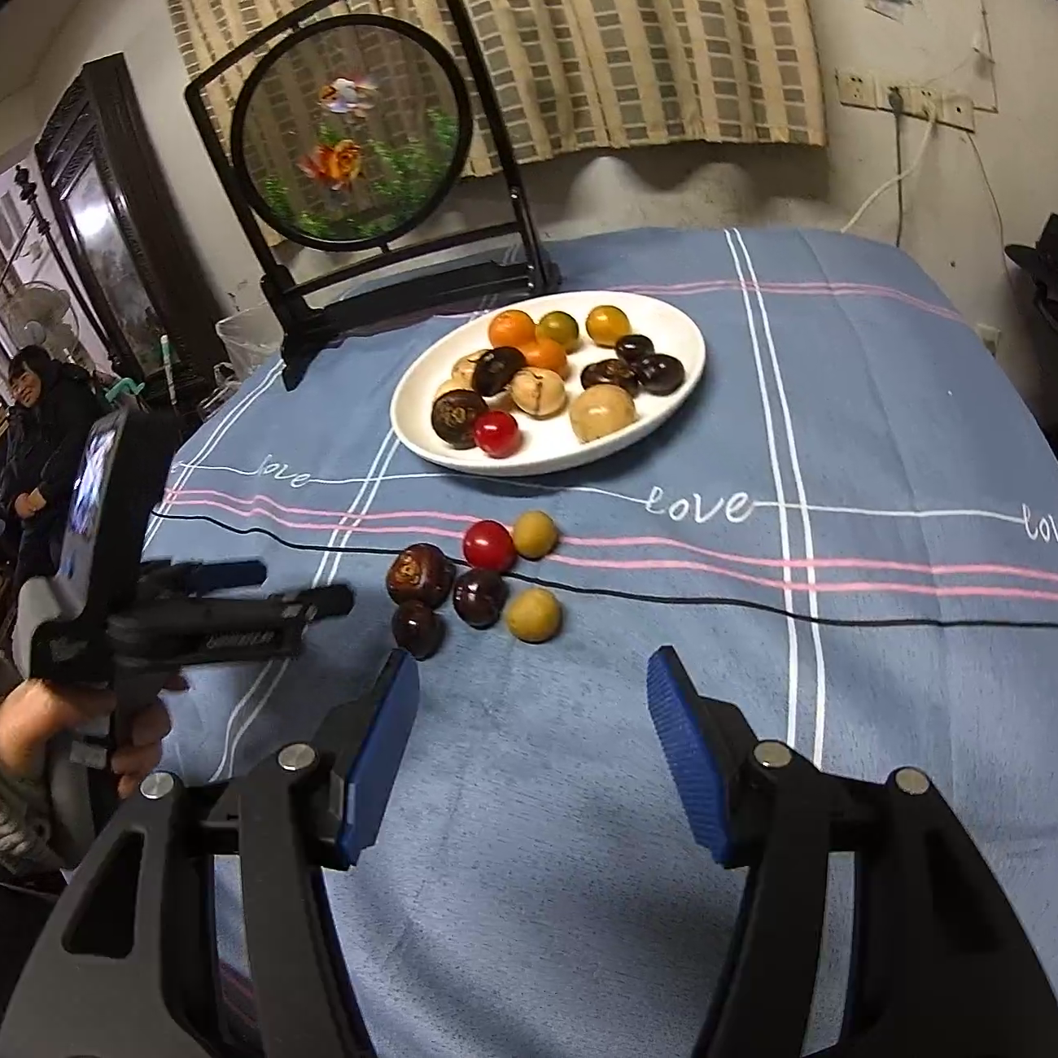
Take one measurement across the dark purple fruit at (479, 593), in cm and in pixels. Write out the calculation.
Physical span ≈ 3.1 cm
Edges: (469, 624), (487, 570)
Span in pixels = √((487 - 469)² + (624 - 570)²) = 57 px
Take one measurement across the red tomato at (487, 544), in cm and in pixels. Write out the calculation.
Physical span ≈ 3.2 cm
Edges: (463, 539), (515, 551)
Span in pixels = √((515 - 463)² + (551 - 539)²) = 53 px
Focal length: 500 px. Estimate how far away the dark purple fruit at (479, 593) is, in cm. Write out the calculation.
Distance from the camera = focal length · physical span / span in pixels = 500 · 3.1 / 57 = 27.2 cm
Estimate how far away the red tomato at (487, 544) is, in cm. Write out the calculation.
Distance from the camera = focal length · physical span / span in pixels = 500 · 3.2 / 53 = 30.2 cm
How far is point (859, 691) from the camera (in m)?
0.185
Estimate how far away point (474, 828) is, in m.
0.198
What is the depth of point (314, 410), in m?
0.500
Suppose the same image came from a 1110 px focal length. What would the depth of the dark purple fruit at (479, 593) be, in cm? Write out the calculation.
Distance from the camera = focal length · physical span / span in pixels = 1110 · 3.1 / 57 = 60.4 cm
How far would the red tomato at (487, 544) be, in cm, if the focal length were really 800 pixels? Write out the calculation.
Distance from the camera = focal length · physical span / span in pixels = 800 · 3.2 / 53 = 48.3 cm
